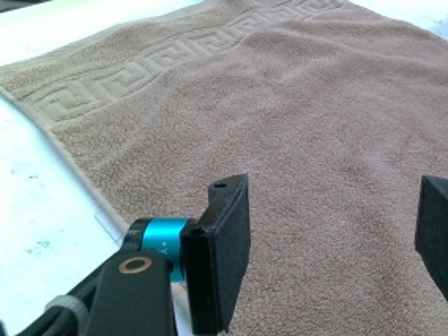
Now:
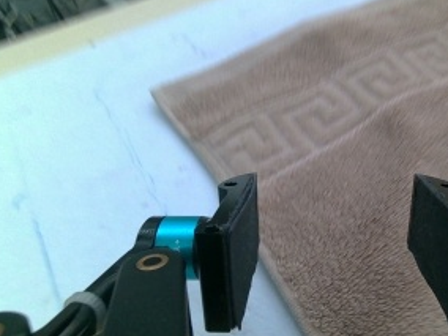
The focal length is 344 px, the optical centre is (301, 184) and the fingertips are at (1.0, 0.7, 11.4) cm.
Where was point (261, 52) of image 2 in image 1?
[81, 46]
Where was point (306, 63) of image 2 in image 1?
[116, 50]
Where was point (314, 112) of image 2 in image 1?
[117, 78]
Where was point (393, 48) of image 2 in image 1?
[181, 38]
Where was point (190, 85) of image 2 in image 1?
[18, 69]
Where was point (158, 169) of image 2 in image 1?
out of view
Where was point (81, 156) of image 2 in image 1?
out of view
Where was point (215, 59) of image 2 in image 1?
[43, 52]
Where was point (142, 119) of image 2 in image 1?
out of view
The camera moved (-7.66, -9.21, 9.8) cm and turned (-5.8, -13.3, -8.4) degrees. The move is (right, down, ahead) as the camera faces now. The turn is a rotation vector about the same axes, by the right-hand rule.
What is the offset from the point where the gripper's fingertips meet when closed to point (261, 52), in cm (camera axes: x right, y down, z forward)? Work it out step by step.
Match in image 1: (81, 46)
Lens distortion: small
With the camera's turn undone = (81, 46) rotated by (5.8, 13.3, 8.4) degrees = (195, -3)
Parallax in x = 195 - 261 = -66 px
Pixels from centre = 195 - 301 = -106 px
Depth = (focal length · move right - pixels from centre · move ahead) / parallax = (344 · (-7.66) - (-106) · 9.8) / (-66) = (-2635.04 - (-1038.8)) / (-66) = -1596.24 / (-66) = 24.2 cm
Right of the camera = (x - centre x) · depth / focal length = (261 - 301) · 24.2 / 344 = -2.8 cm
Down from the camera = (y - centre y) · depth / focal length = (52 - 184) · 24.2 / 344 = -9.3 cm
From the fingertips = (right, down, depth) - fingertips = (-2.8, -9.3, 24.2) - (1.0, 0.7, 11.4) = (-3.8, -10.0, 12.8) cm
If I closed now, would that point be between the fingertips? no
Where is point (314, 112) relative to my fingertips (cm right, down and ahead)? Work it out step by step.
Match in image 1: (117, 78)
Lens distortion: small
With the camera's turn undone = (117, 78) rotated by (5.8, 13.3, 8.4) degrees = (223, 30)
Parallax in x = 223 - 314 = -91 px
Pixels from centre = 223 - 301 = -78 px
Depth = (focal length · move right - pixels from centre · move ahead) / parallax = (344 · (-7.66) - (-78) · 9.8) / (-91) = (-2635.04 - (-764.4)) / (-91) = -1870.64 / (-91) = 20.6 cm
Right of the camera = (x - centre x) · depth / focal length = (314 - 301) · 20.6 / 344 = 0.8 cm
Down from the camera = (y - centre y) · depth / focal length = (112 - 184) · 20.6 / 344 = -4.3 cm
From the fingertips = (right, down, depth) - fingertips = (0.8, -4.3, 20.6) - (1.0, 0.7, 11.4) = (-0.2, -5.0, 9.2) cm
If I closed now, would that point be between the fingertips? no
